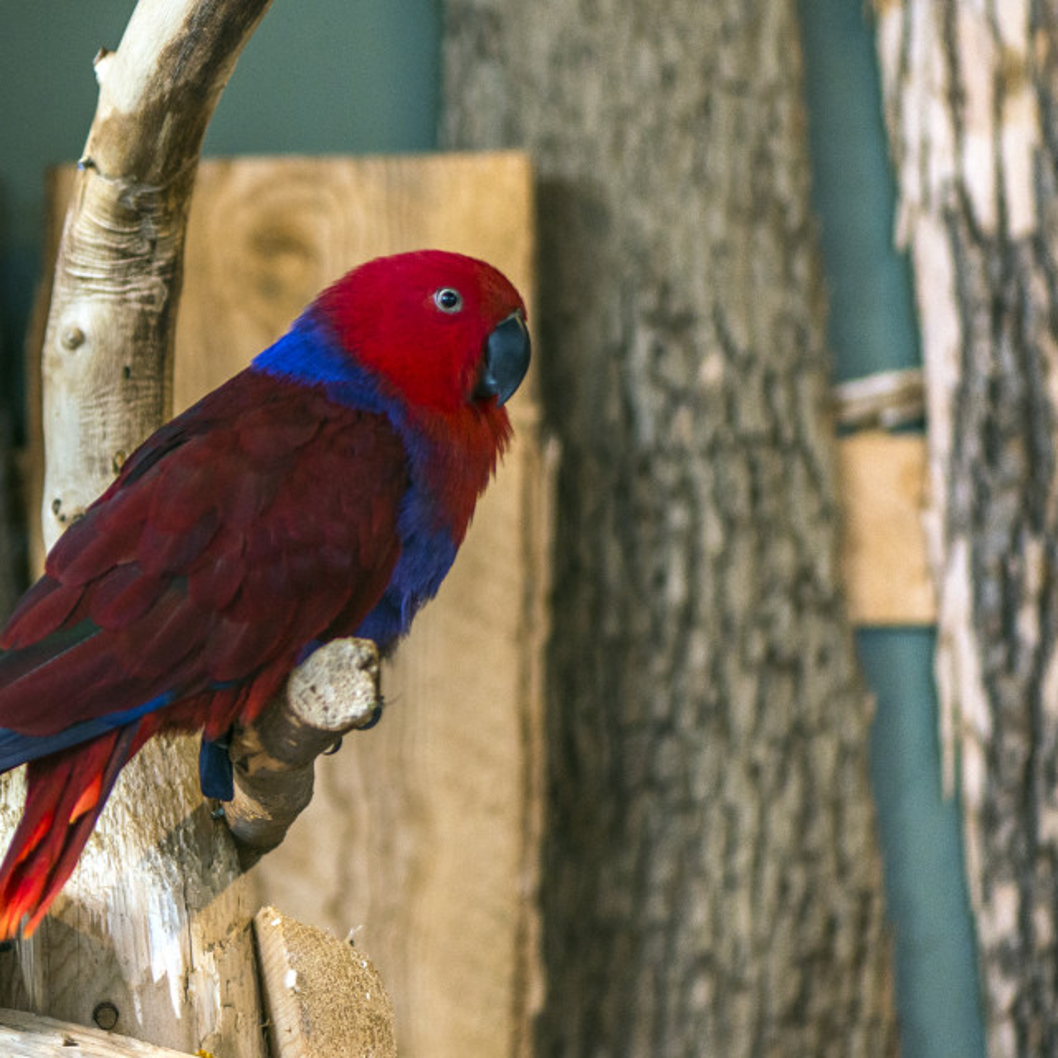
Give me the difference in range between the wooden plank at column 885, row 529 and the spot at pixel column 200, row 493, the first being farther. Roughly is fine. 42 cm
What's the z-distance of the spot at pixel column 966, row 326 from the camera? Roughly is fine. 110 cm
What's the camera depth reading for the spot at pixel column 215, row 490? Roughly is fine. 70 cm
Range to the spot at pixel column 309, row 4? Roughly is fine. 111 cm
